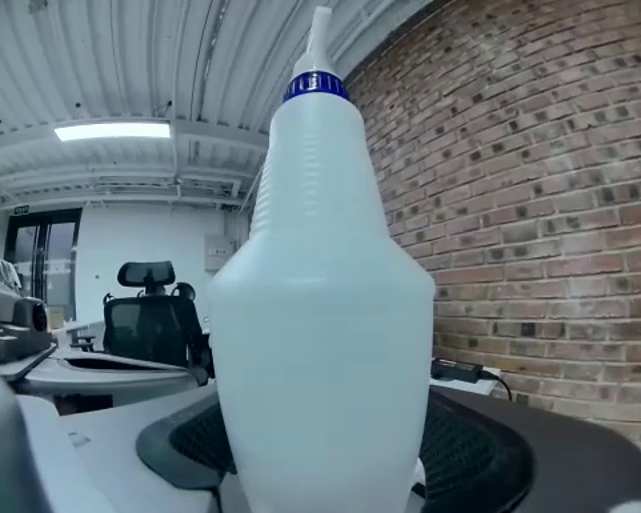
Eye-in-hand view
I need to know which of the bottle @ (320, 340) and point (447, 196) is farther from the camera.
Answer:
Point (447, 196)
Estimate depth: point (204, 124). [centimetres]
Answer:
181.1cm
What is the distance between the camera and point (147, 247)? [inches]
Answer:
107.2in
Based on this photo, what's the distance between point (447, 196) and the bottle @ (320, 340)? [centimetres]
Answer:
81.3cm
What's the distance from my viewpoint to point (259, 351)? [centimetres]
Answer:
3.9cm
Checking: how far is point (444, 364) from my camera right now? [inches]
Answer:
16.4in
